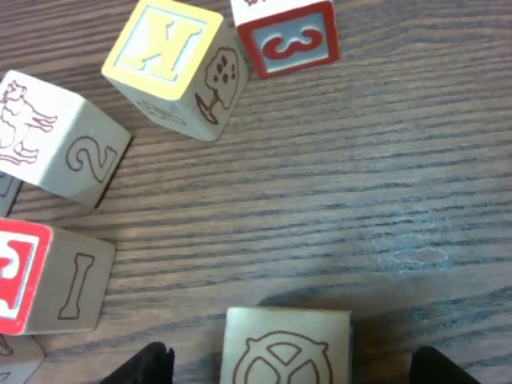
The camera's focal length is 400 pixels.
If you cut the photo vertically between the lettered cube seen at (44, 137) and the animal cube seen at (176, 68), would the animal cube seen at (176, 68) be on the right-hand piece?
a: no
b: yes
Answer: b
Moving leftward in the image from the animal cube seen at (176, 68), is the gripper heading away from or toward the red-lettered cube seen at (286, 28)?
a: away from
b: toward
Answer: a
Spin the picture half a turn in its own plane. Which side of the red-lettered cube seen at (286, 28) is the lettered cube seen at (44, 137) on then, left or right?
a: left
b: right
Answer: b
